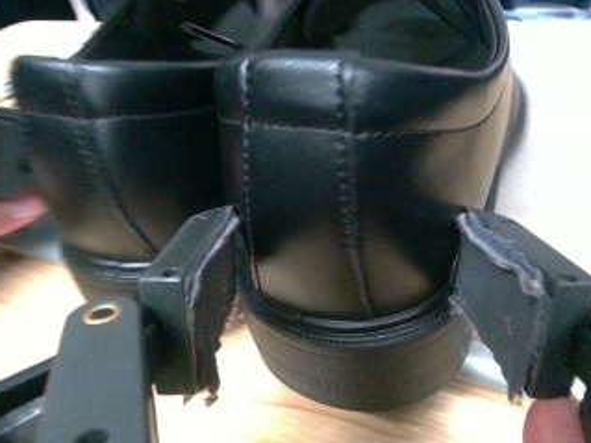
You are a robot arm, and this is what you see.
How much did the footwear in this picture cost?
The photo doesn't show a price, so I can't tell what it cost.

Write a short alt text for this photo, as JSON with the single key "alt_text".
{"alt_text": "Two black shoes seen from behind on a light wood-grain surface, with gripper jaws on either side of one heel."}

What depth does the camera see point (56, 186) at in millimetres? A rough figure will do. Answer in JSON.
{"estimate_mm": 133}

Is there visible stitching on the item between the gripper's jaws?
Yes, lines of stitching can be seen on it.

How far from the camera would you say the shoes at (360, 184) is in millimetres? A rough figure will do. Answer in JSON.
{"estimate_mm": 76}

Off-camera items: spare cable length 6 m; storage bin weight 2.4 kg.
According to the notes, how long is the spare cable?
6 m

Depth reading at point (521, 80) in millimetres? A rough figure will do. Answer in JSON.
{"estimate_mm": 267}

